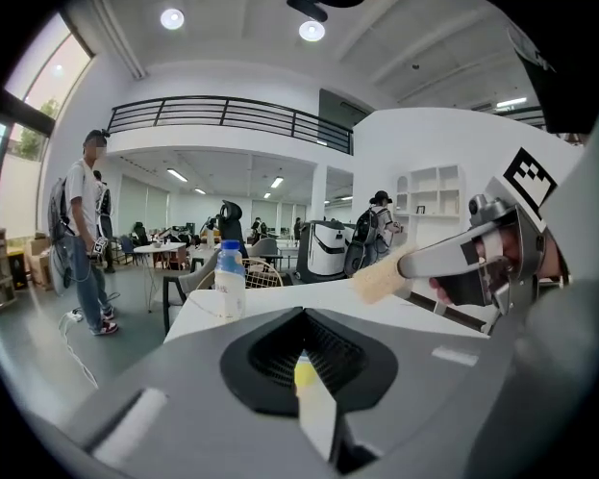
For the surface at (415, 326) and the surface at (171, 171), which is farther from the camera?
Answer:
the surface at (171, 171)
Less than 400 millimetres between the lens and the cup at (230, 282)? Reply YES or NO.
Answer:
YES
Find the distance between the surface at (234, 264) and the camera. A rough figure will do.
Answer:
285 millimetres
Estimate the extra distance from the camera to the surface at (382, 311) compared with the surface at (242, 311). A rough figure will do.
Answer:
85 millimetres
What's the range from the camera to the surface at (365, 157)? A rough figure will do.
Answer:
2777 millimetres
